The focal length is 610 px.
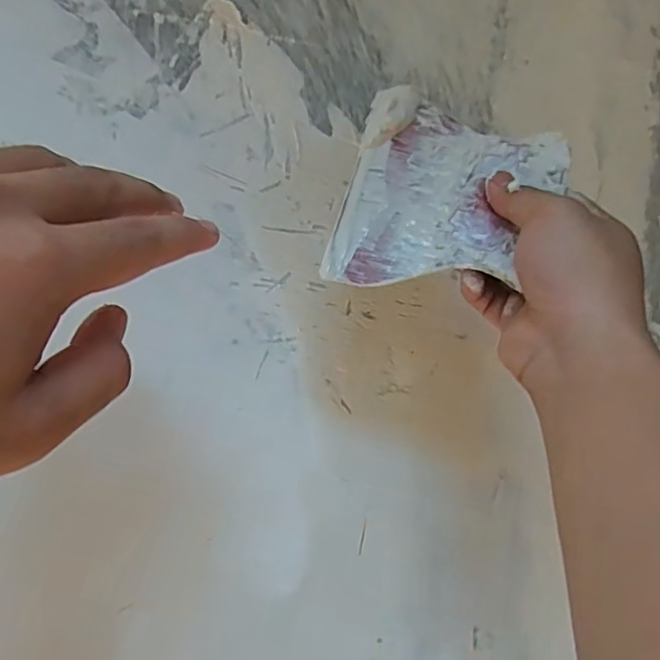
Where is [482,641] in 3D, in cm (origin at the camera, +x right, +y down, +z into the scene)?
(9.1, 18.5, 36.2)

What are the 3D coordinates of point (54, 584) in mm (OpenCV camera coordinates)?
(-117, 109, 262)

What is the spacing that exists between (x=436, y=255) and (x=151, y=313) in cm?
13.8

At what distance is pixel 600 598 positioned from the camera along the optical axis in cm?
19.9

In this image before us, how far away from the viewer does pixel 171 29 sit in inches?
12.40

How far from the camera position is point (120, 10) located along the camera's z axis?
303 millimetres

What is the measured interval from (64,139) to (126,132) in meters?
0.029

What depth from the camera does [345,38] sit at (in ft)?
1.217

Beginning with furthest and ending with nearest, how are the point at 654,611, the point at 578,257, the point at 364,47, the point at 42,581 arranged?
the point at 364,47, the point at 42,581, the point at 578,257, the point at 654,611

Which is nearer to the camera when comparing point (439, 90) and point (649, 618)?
point (649, 618)

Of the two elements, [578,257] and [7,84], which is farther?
[7,84]

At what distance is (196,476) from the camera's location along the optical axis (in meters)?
0.293

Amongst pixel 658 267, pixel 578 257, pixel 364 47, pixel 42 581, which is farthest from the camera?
pixel 658 267

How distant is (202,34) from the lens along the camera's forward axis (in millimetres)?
323

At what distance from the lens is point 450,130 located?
0.322 m

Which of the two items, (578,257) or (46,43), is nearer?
(578,257)

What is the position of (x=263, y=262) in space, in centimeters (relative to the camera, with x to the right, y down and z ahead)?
(-3.5, -3.6, 32.5)

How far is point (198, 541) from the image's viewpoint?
11.40 inches

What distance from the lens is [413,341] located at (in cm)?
36.6

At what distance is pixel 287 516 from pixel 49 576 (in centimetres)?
11.0

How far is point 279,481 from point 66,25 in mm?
242

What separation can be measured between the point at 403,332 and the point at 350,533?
118 millimetres

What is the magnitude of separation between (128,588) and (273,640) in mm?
78
